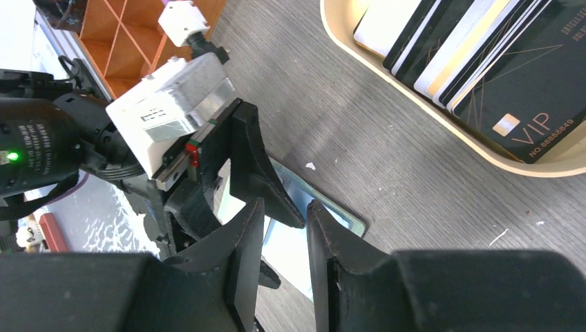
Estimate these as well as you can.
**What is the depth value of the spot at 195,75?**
14.0 centimeters

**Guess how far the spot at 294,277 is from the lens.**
30.6 centimeters

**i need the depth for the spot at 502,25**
16.4 centimeters

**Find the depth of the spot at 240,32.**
30.8 centimeters

